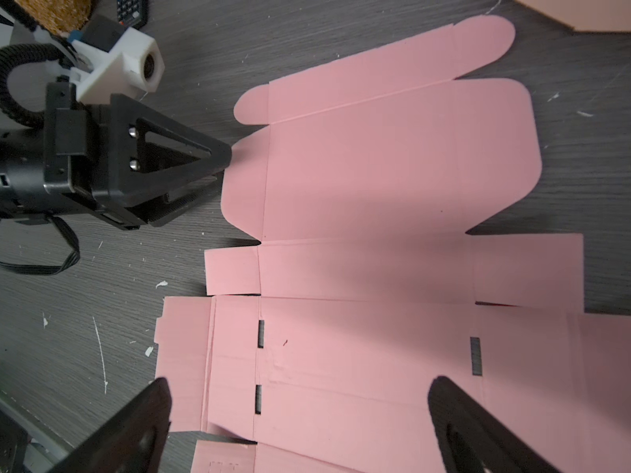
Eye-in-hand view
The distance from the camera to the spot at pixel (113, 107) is 16.5 cm.
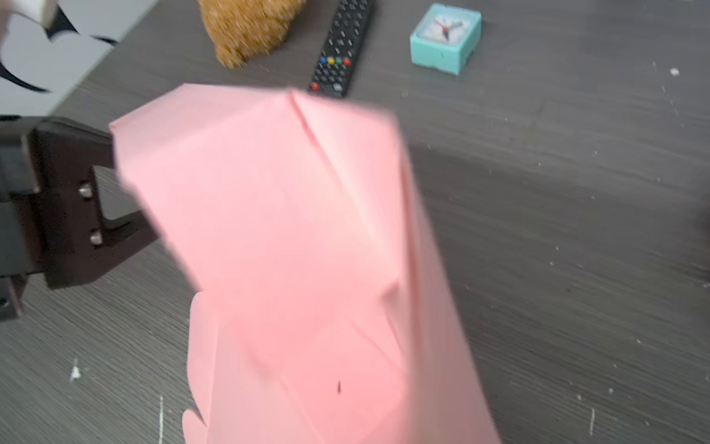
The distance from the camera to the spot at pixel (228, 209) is 7.9 cm.
